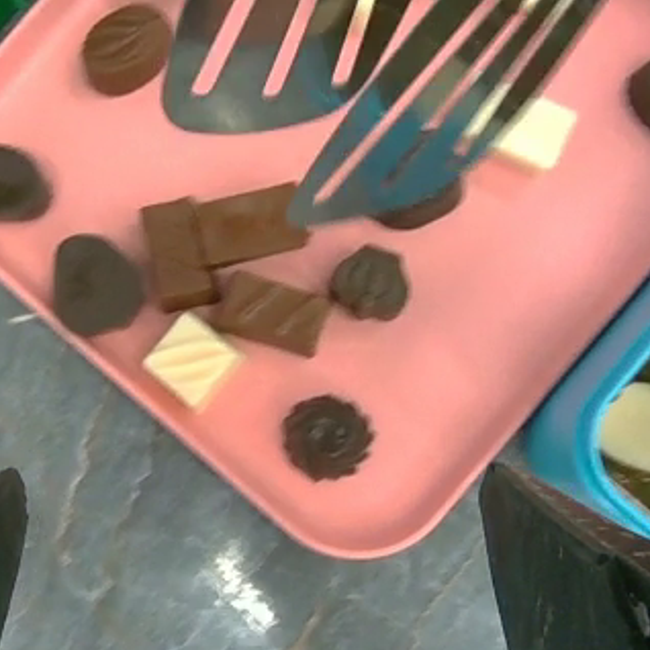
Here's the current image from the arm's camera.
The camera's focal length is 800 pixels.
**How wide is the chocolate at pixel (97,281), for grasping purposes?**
2.9cm.

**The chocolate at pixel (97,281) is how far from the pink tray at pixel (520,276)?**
14.3cm.

